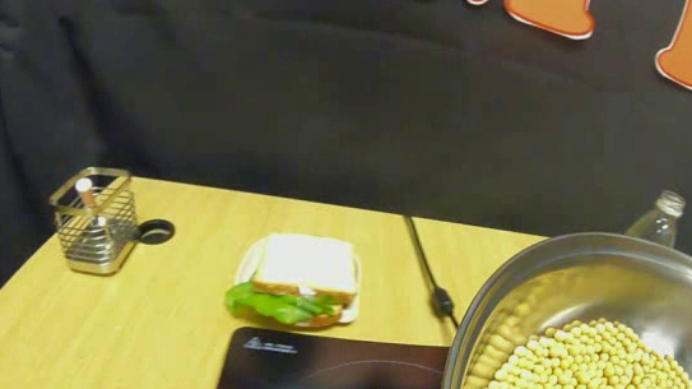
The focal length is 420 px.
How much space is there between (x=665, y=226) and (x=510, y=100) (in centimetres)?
30.0

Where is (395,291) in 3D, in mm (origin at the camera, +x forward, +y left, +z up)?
(513, -64, -143)

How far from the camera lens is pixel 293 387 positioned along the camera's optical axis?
30.9cm

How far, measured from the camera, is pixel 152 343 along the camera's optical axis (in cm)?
35.2

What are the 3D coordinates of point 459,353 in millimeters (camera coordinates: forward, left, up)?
(126, -39, -62)

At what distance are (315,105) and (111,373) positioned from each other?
475 millimetres

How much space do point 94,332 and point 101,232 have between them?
134 millimetres

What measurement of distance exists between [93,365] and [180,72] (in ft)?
1.615

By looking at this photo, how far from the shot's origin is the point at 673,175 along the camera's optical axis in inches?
20.81

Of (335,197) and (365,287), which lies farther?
(335,197)

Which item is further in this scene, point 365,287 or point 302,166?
point 302,166

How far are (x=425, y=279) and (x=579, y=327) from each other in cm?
34.2

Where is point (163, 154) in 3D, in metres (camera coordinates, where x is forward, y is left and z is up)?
(0.669, 0.322, 0.084)

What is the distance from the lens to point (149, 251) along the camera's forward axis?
489mm

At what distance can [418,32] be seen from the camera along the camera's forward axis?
1.693ft

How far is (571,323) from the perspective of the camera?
206 millimetres

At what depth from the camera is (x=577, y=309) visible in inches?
8.24

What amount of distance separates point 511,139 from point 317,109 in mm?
292

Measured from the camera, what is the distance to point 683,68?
456mm

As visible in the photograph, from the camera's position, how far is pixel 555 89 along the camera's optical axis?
1.707 feet
